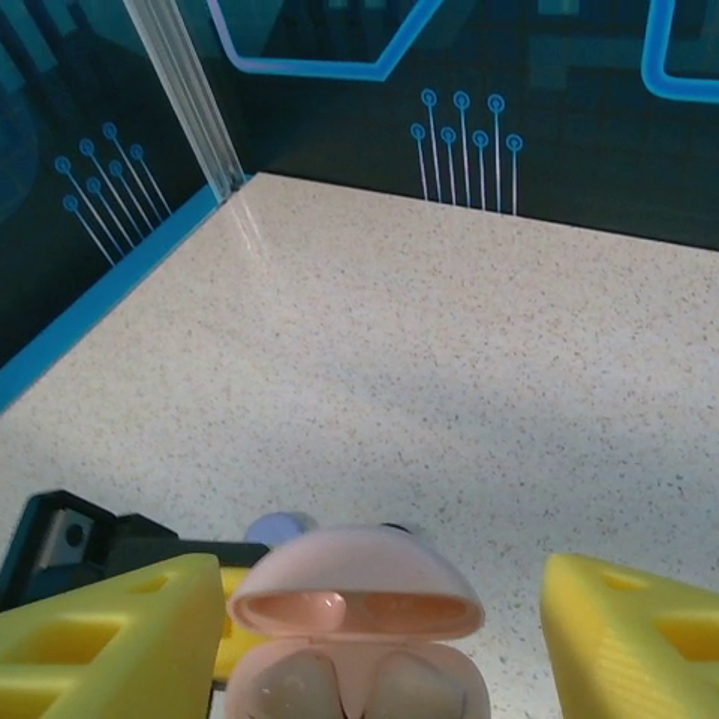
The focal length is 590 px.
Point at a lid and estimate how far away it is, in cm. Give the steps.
Position in the image: (361, 583)
Opposite edges: (240, 584), (469, 584)
Size in pixels = 469 - 240 = 229 px
True size ≈ 4.1 cm
Depth = focal length · true size / size in pixels = 590 · 4.1 / 229 = 10.6 cm
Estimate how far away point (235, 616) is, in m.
0.107
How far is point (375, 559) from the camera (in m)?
0.106
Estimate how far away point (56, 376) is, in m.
0.624
